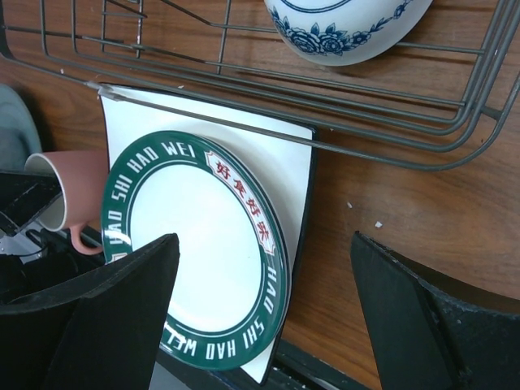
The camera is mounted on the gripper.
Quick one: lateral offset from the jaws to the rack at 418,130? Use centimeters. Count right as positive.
+11.0
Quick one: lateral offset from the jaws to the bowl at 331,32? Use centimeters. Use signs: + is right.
+4.0
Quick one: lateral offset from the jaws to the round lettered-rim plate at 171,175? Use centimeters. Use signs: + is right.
-7.9
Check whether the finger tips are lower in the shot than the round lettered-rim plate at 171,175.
yes
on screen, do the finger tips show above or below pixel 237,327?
above
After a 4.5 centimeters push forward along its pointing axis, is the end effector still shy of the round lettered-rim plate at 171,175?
yes
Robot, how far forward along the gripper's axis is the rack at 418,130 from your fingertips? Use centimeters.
10.3
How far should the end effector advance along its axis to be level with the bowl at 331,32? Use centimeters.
11.6
